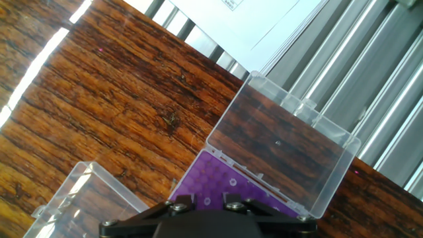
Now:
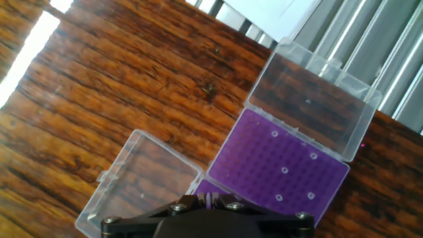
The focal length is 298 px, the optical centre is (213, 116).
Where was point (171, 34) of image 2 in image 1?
[133, 56]
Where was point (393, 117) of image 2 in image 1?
[375, 167]
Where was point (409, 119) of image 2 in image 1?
[392, 171]
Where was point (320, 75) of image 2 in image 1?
[295, 113]
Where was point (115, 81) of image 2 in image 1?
[67, 103]
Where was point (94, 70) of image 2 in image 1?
[44, 89]
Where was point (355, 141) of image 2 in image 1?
[328, 192]
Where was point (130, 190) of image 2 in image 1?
[73, 227]
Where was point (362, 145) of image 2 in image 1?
[336, 196]
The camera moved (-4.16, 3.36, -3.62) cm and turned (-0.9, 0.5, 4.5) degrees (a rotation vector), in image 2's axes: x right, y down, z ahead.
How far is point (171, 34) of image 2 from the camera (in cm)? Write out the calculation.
In image 1: (133, 56)
Lens distortion: small
With the camera's turn undone = (133, 56) rotated by (0.9, -0.5, -4.5) degrees = (125, 58)
Disparity in x = 125 - 171 = -46 px
Pixels from centre = 125 - 213 = -88 px
Depth = (focal length * move right - pixels from centre * move ahead) / disparity = (298 * (-4.16) - (-88) * (-3.62)) / (-46) = (-1239.68 - 318.56) / (-46) = -1558.24 / (-46) = 33.9 cm
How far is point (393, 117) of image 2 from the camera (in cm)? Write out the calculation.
In image 1: (375, 167)
Lens distortion: small
With the camera's turn undone = (375, 167) rotated by (0.9, -0.5, -4.5) degrees = (375, 149)
Disparity in y = 149 - 117 = 32 px
Pixels from centre = 149 - 116 = 33 px
Depth = (focal length * move down - pixels from centre * move ahead) / disparity = (298 * 3.36 - 33 * (-3.62)) / 32 = (1001.28 - (-119.46)) / 32 = 1120.74 / 32 = 35.0 cm
